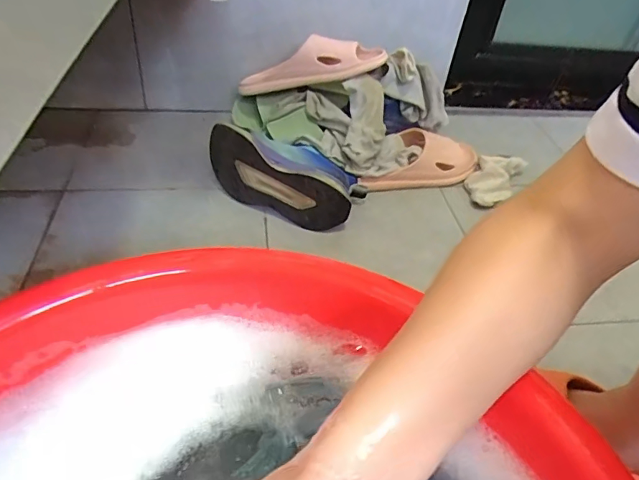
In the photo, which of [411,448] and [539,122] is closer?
[411,448]

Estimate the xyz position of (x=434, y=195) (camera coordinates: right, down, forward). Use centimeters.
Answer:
(19.2, -7.5, 77.6)

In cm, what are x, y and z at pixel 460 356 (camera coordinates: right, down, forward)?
(7.7, 6.3, 25.2)

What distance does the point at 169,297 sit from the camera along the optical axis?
39.1cm

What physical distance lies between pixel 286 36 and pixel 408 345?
2.534 feet

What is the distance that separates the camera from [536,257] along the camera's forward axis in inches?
10.06

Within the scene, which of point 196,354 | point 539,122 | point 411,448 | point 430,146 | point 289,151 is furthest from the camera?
point 539,122

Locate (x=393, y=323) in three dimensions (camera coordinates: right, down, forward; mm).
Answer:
(62, 70, 387)

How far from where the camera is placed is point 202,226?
2.211 ft

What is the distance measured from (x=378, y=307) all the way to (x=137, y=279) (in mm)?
199

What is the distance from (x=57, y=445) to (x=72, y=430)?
12 mm

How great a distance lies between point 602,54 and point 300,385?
1147 mm

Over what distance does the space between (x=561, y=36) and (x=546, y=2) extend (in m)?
0.090

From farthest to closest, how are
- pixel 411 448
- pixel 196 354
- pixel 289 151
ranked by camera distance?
pixel 289 151, pixel 196 354, pixel 411 448

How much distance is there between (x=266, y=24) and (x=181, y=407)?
2.235ft

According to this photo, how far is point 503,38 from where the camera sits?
1.036 m

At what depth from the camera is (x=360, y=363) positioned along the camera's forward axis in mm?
394

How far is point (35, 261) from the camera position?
59.3cm

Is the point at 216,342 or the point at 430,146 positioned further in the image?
the point at 430,146

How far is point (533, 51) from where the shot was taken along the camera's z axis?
1.076 metres

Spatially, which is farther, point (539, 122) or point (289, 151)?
point (539, 122)

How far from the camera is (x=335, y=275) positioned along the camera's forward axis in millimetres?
396

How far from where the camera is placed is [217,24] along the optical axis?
74.2cm
